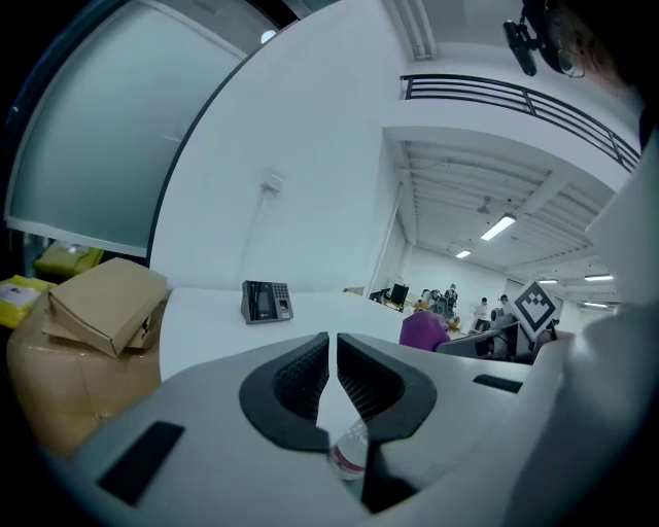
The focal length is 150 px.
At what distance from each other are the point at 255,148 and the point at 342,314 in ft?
2.700

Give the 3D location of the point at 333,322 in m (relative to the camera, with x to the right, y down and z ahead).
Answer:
(0.011, 0.243, 0.602)

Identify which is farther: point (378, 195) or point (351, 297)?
point (378, 195)

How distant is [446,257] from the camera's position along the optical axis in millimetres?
4138

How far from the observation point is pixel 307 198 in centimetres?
82.5

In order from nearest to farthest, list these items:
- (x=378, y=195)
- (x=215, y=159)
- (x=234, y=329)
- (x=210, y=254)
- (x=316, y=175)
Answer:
(x=234, y=329), (x=215, y=159), (x=210, y=254), (x=316, y=175), (x=378, y=195)

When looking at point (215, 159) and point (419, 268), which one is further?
point (419, 268)

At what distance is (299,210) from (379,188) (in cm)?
120.8

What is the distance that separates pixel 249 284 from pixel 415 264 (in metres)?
4.964

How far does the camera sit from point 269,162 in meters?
0.580

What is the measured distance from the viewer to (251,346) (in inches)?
12.76

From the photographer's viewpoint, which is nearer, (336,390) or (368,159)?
(336,390)

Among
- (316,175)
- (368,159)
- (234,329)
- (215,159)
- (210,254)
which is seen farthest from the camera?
(368,159)

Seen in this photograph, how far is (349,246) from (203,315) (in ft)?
3.980

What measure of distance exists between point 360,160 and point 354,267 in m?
1.028

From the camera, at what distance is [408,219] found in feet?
12.338

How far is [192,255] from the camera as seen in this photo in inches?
17.49

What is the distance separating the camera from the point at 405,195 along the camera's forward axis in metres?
2.656

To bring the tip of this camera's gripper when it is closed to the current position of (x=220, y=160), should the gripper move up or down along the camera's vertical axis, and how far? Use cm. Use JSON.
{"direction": "up", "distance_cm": 41.9}

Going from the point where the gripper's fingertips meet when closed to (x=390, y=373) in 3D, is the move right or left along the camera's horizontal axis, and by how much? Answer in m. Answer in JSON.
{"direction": "right", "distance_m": 0.019}

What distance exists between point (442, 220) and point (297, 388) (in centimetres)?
450.2

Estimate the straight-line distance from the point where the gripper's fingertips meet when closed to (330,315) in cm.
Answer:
58.6

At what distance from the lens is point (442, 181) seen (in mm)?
2050

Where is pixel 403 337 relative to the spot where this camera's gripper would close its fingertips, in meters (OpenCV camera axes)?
(0.107, 0.064, 0.108)

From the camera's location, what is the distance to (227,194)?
0.493 m

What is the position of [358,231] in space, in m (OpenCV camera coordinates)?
(0.276, -0.306, 1.473)

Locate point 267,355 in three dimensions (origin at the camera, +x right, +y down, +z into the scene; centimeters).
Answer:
(-3.2, 4.8, 7.0)
